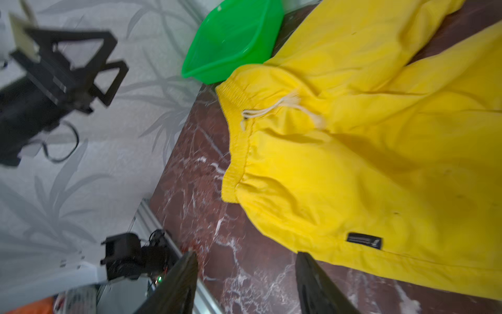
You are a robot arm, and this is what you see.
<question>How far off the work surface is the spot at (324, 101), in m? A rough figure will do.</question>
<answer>It's 0.04m up.</answer>
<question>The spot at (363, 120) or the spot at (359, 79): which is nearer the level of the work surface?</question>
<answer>It's the spot at (363, 120).</answer>
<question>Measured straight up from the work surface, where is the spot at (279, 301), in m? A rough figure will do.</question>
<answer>Its height is 0.00m.</answer>
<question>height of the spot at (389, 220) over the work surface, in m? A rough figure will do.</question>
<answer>It's 0.03m up.</answer>
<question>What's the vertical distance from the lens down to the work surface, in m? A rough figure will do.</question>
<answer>The camera is at 0.31m.</answer>
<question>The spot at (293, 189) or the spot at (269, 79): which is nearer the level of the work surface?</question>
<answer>It's the spot at (293, 189).</answer>
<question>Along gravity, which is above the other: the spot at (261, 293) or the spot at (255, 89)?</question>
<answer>The spot at (255, 89) is higher.</answer>
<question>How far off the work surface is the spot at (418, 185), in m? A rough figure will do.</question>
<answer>It's 0.02m up.</answer>
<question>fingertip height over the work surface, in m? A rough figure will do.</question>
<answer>I'd estimate 0.22m.</answer>
